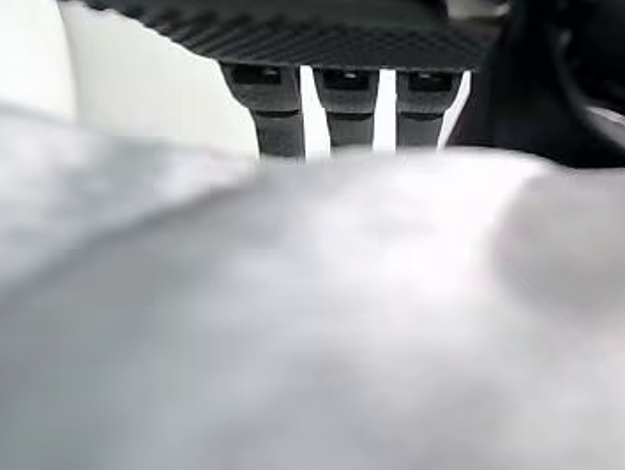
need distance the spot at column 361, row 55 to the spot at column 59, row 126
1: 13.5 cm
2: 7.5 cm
2: 7.5 cm
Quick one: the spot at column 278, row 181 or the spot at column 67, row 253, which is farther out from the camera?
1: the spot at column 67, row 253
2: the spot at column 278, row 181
1: the spot at column 67, row 253
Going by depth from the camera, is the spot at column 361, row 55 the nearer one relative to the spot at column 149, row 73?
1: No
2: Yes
2: Yes
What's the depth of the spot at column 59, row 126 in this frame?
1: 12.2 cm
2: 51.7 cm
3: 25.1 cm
1: 12.2 cm
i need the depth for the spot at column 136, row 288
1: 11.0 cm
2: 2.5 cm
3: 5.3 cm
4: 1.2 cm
1: 11.0 cm
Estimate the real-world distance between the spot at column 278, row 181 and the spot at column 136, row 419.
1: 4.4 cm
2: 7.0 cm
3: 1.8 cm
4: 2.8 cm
1: 4.4 cm
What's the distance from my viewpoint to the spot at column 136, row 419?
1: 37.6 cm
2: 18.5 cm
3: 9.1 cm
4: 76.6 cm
3: 9.1 cm
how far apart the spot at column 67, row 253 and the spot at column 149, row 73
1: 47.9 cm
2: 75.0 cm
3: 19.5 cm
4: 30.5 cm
1: 47.9 cm
